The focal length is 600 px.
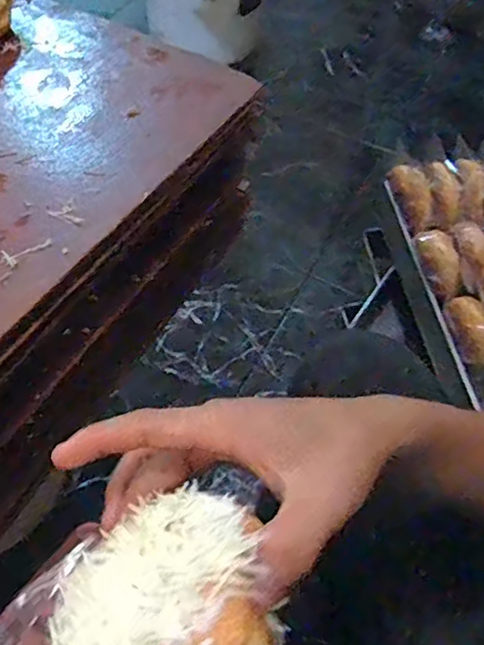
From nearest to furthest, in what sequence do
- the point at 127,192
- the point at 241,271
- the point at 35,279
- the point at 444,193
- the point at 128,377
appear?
the point at 35,279
the point at 127,192
the point at 444,193
the point at 128,377
the point at 241,271

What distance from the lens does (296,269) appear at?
1026 millimetres

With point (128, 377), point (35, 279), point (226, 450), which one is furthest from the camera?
point (128, 377)

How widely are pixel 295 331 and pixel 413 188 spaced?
350 millimetres

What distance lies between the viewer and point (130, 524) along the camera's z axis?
0.250 metres

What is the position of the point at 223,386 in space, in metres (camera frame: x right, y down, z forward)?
(-0.030, 0.099, 0.938)

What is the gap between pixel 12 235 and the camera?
370mm

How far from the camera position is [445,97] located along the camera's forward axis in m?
1.247

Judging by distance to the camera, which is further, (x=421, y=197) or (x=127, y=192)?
(x=421, y=197)

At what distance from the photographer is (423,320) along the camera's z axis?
0.687 meters

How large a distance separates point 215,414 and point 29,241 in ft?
0.611

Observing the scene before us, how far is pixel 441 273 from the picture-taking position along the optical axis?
651mm

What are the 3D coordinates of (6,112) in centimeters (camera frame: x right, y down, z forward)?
(-18.4, -16.4, 44.8)

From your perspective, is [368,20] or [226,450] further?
[368,20]

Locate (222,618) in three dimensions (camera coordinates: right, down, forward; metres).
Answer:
(-0.007, 0.094, 0.196)

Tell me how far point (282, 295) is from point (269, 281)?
1.31 inches

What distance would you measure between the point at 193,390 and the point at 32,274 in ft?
1.967

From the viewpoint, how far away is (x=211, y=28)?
1310mm

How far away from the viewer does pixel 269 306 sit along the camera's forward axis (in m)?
1.006

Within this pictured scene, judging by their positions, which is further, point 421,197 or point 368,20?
point 368,20

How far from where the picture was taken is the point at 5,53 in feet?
1.632

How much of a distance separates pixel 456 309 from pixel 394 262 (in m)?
0.151

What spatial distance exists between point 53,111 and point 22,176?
3.11 inches
